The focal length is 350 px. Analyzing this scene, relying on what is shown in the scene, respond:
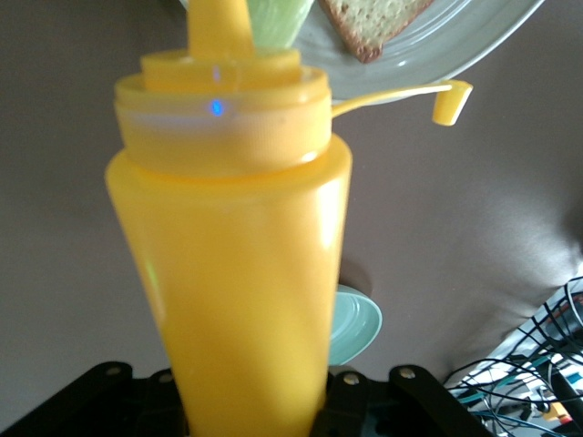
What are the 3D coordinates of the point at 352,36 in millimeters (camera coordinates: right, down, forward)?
(28, -88, 169)

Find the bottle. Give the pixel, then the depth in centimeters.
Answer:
[240, 274], 6.1 centimeters

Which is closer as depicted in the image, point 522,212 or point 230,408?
point 230,408

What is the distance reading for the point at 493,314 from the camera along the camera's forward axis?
53.0 cm

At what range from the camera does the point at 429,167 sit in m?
0.276

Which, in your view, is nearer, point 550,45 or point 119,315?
point 550,45

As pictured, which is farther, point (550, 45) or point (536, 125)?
point (536, 125)

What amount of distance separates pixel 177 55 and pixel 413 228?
0.245 metres

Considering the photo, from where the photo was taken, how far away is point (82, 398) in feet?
0.295

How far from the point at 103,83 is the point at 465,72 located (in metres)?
0.214

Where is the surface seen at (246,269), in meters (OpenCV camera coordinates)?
(-0.008, 0.009, 0.061)

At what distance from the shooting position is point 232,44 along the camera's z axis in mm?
63

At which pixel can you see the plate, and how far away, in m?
(455, 45), 0.187 m

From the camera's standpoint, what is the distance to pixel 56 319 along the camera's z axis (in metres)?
0.289

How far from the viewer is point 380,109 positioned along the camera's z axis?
0.750 ft

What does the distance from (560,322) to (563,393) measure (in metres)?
0.240

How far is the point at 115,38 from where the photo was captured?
0.164 meters

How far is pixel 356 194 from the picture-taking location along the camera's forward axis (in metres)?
0.277

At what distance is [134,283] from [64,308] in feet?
0.199
